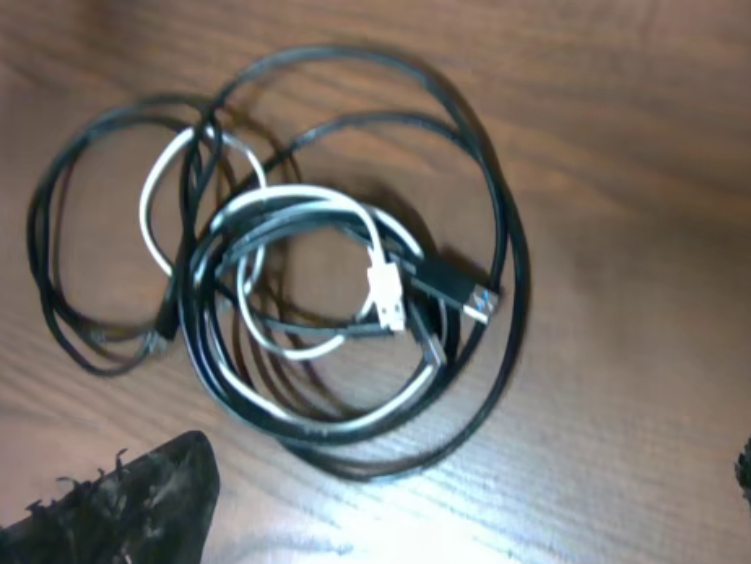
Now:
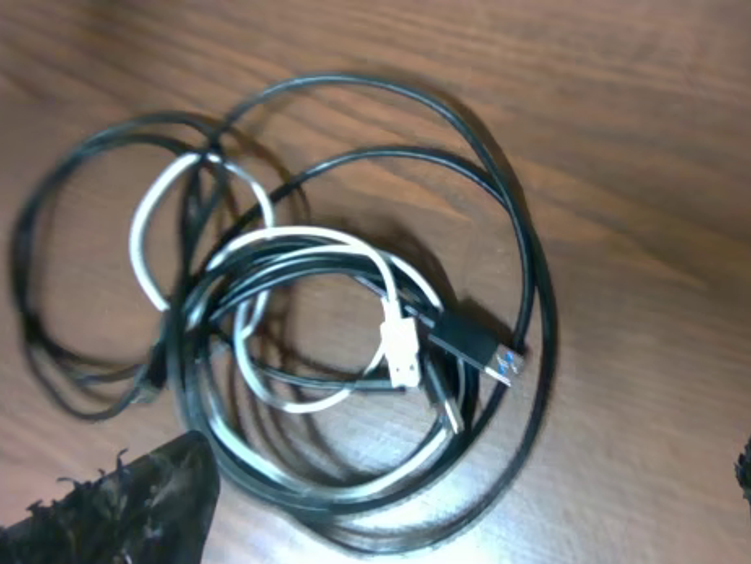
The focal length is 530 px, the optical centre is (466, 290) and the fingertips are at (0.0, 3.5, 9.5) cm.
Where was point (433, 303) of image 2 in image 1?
[414, 251]
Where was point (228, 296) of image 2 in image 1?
[228, 252]
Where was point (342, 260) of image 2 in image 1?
[330, 215]
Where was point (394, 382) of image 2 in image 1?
[382, 325]
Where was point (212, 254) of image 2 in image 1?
[212, 217]
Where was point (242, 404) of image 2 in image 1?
[247, 353]
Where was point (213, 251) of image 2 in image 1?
[213, 214]
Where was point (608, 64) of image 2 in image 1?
[568, 28]
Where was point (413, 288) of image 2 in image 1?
[396, 238]
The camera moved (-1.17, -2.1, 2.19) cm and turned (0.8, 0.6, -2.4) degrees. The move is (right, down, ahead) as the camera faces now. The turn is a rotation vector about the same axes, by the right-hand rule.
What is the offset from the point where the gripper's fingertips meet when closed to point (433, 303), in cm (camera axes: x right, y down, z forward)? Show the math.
Match in image 1: (414, 251)
Lens distortion: small
Corrected for the turn = (414, 251) rotated by (-0.8, -0.6, 2.4) degrees = (410, 256)
Parallax in y = 256 − 303 = -47 px
Pixels from centre = 256 − 290 = -34 px
Depth = (focal length × move down − pixels from centre × move ahead) / parallax = (530 × (-2.1) − (-34) × 2.19) / (-47) = (-1113 − (-74.46)) / (-47) = -1038.54 / (-47) = 22.1 cm
Right of the camera = (x − centre x) × depth / focal length = (433 − 466) × 22.1 / 530 = -1.4 cm
Down from the camera = (y − centre y) × depth / focal length = (303 − 290) × 22.1 / 530 = 0.5 cm
Offset = (right, down, depth) − fingertips = (-1.4, 0.5, 22.1) − (0.0, 3.5, 9.5) = (-1.4, -3.0, 12.6) cm
Between the fingers? no
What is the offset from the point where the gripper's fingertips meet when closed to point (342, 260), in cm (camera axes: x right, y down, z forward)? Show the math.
Match in image 1: (330, 215)
Lens distortion: small
Corrected for the turn = (330, 215) rotated by (-0.8, -0.6, 2.4) degrees = (327, 217)
Parallax in y = 217 − 260 = -43 px
Pixels from centre = 217 − 290 = -73 px
Depth = (focal length × move down − pixels from centre × move ahead) / parallax = (530 × (-2.1) − (-73) × 2.19) / (-43) = (-1113 − (-159.87)) / (-43) = -953.13 / (-43) = 22.2 cm
Right of the camera = (x − centre x) × depth / focal length = (342 − 466) × 22.2 / 530 = -5.2 cm
Down from the camera = (y − centre y) × depth / focal length = (260 − 290) × 22.2 / 530 = -1.3 cm
Offset = (right, down, depth) − fingertips = (-5.2, -1.3, 22.2) − (0.0, 3.5, 9.5) = (-5.2, -4.8, 12.7) cm
Between the fingers? no
